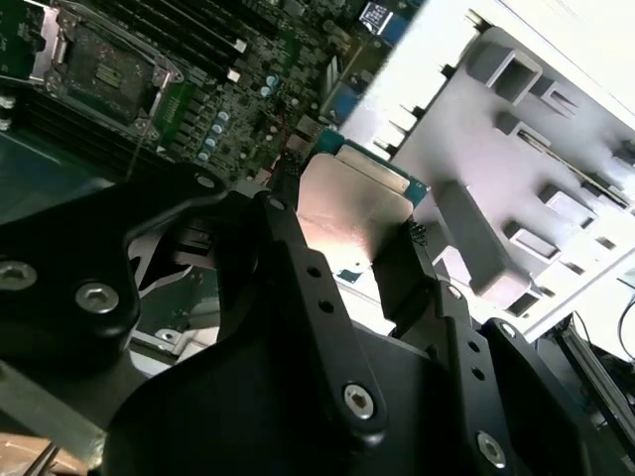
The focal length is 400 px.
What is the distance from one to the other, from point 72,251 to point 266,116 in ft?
0.902

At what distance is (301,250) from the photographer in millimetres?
91

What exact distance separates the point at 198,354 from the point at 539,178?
0.382 metres

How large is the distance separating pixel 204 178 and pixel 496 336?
9.1 centimetres

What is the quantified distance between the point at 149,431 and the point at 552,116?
1.258ft

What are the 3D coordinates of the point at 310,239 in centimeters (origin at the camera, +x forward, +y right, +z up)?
(14.9, -0.2, -0.1)

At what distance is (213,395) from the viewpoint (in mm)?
61

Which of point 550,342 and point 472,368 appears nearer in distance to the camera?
point 472,368

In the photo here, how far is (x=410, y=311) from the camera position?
0.415ft

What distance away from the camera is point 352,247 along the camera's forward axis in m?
0.152

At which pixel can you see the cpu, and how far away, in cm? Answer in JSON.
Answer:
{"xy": [352, 209], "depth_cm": 14.3}

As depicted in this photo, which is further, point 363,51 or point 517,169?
point 517,169

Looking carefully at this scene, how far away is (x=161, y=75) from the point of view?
30.6cm

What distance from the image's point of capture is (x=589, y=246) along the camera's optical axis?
414mm

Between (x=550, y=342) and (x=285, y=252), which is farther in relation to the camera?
(x=550, y=342)

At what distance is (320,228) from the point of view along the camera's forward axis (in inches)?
5.81

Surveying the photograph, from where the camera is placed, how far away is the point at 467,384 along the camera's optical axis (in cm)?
7.8

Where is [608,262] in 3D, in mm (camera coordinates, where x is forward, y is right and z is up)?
(424, 319, -28)
